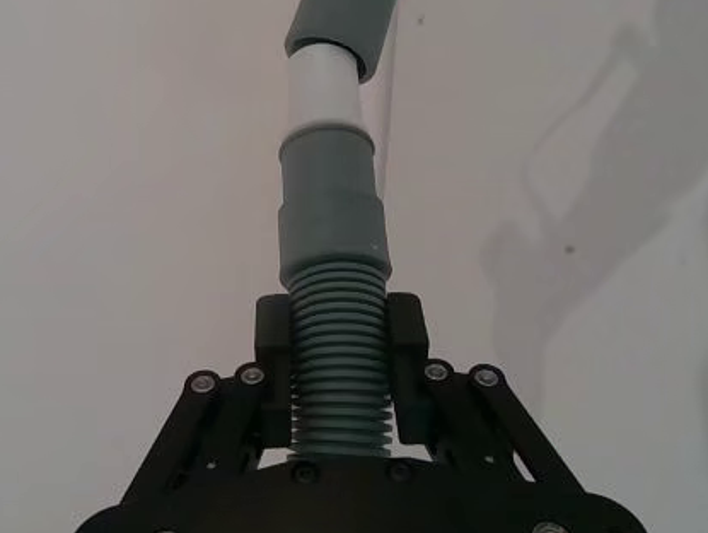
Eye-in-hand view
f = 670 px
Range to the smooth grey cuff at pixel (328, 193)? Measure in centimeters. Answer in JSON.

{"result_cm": 16.5}

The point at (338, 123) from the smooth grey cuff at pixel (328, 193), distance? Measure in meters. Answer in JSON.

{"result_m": 0.020}

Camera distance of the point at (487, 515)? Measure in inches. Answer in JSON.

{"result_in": 4.3}

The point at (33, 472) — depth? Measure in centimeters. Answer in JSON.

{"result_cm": 33.8}

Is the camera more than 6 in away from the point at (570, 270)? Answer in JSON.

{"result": true}

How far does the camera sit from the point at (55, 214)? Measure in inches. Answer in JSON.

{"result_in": 13.1}

